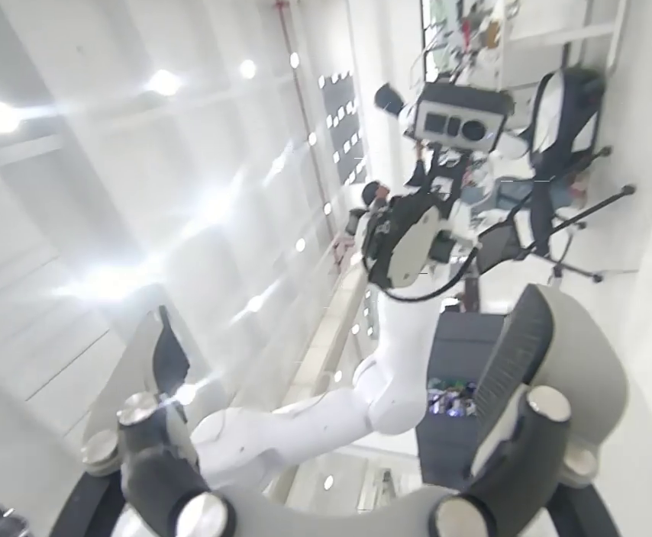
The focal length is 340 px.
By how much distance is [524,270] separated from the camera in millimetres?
3887

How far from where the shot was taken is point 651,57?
65.97 inches

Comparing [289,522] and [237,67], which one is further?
[237,67]

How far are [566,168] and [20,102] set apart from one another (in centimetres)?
458.1

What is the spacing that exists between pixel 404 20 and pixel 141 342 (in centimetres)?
689.6

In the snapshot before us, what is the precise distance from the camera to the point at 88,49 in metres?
3.532

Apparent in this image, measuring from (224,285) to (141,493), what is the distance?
484.6 centimetres

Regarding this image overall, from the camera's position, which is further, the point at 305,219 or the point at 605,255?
the point at 305,219

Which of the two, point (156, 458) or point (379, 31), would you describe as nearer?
point (156, 458)

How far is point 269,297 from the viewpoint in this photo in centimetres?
537.7

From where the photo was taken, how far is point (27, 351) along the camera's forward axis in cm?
319.8

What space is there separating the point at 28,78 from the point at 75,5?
868 millimetres

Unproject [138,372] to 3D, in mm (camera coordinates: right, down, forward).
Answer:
(-50, 28, 91)

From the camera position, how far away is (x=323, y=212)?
6.624 metres

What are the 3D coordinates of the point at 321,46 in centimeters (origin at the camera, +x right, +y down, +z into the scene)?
(-6.2, -380.6, 603.9)

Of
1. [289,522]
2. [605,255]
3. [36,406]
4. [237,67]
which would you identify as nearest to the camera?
[289,522]

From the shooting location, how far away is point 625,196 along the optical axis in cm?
187.2

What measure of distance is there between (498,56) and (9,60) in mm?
4041

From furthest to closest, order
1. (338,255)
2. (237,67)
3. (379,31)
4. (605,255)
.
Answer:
(338,255) > (379,31) > (237,67) > (605,255)

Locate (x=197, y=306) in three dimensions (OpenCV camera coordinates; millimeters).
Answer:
(-1631, 498, 4353)

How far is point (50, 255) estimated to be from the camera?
336.9 centimetres

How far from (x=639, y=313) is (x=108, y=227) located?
4301 millimetres

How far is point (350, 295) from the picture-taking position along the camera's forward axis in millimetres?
6261
